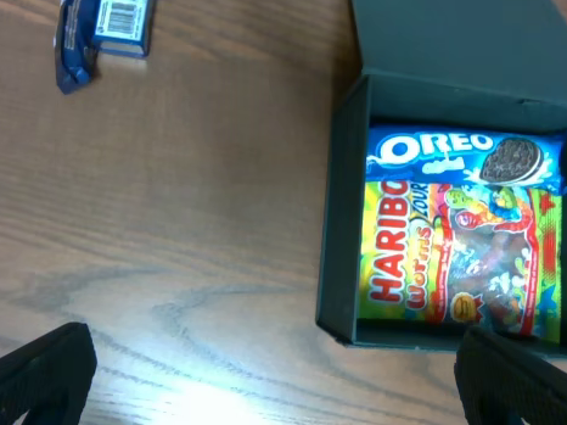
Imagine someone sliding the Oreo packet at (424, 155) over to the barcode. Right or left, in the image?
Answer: Left.
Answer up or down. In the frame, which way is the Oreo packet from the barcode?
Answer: Down.
